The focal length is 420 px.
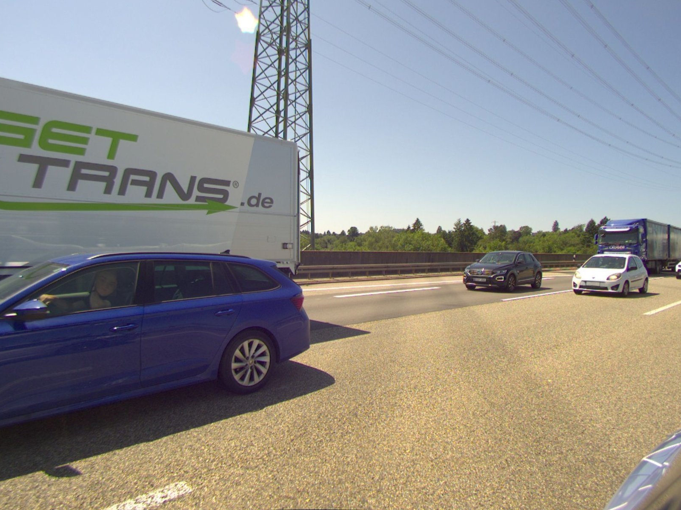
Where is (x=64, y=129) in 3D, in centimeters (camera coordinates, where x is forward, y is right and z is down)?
(584, -396, -174)

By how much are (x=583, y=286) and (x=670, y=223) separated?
27.8 meters

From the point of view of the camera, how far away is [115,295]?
373 centimetres

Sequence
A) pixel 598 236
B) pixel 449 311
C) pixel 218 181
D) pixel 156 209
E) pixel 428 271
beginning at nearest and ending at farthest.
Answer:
1. pixel 156 209
2. pixel 218 181
3. pixel 449 311
4. pixel 428 271
5. pixel 598 236

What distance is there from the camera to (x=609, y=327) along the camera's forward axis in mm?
8528

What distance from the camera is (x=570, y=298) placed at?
1395 cm

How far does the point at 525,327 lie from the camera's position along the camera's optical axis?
8.61 metres

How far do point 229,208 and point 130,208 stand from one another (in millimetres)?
1730

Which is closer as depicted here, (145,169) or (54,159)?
(54,159)

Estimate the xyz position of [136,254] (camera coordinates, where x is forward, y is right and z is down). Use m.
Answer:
(3.87, -1.91, 0.00)

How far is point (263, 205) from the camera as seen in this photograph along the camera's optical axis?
8152 mm

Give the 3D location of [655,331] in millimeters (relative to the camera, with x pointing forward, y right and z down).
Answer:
(8295, 5891, 1378)

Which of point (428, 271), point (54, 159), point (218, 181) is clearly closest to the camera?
point (54, 159)

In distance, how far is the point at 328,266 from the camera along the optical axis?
1989cm

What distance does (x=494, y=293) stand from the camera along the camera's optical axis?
15222mm

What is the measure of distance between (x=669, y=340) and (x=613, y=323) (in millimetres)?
1730

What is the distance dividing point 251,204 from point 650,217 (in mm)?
33036

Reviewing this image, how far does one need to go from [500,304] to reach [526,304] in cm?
76

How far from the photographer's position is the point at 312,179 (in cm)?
4981

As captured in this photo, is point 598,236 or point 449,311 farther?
point 598,236

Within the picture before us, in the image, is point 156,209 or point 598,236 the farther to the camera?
point 598,236

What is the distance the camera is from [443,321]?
899cm

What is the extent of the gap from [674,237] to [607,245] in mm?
11373
